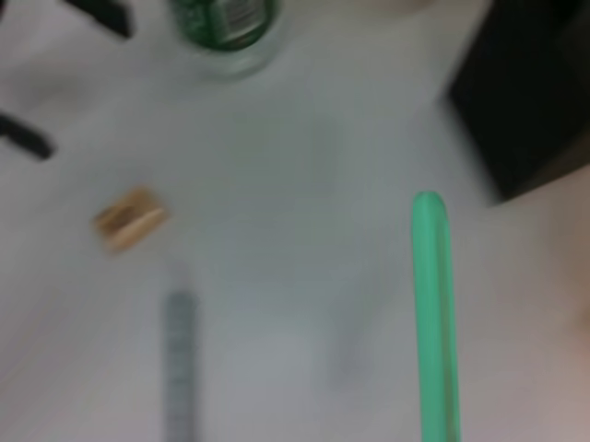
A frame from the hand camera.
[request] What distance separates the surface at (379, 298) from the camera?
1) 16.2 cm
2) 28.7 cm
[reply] 2
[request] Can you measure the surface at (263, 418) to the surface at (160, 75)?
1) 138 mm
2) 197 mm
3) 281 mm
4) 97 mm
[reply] 2
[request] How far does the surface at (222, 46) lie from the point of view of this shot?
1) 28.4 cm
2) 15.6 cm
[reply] 1
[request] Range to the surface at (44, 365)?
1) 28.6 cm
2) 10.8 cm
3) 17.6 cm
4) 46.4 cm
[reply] 1
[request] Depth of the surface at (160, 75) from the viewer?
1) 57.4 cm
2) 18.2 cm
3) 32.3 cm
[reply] 3
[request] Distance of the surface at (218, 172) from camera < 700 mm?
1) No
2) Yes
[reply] 2
